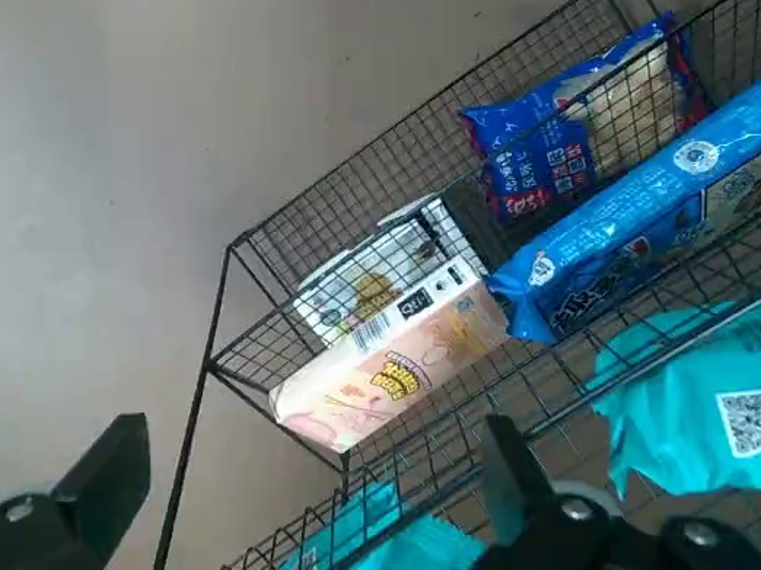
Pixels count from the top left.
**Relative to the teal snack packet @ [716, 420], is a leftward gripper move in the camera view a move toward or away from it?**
away from

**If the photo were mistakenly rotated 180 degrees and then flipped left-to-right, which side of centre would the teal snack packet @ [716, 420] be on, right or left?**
right

